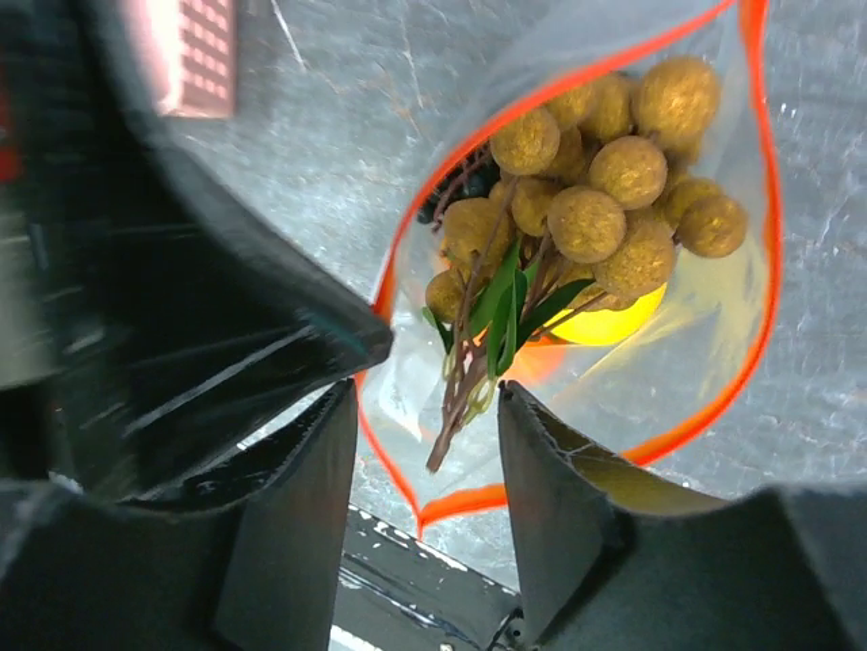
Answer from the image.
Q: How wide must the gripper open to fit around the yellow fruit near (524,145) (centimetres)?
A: Approximately 2.2 centimetres.
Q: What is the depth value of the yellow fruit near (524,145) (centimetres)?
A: Approximately 16.6 centimetres.
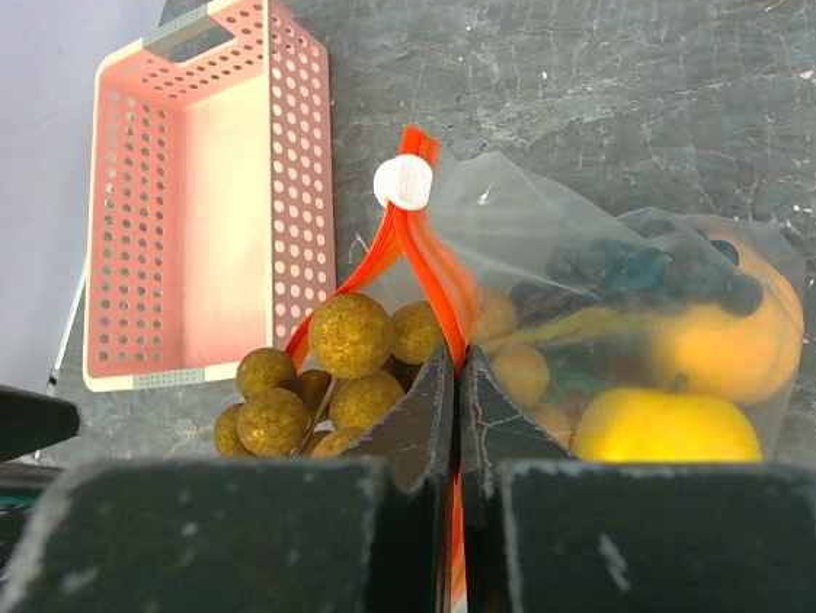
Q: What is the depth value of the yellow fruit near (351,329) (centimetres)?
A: Approximately 17.4 centimetres.
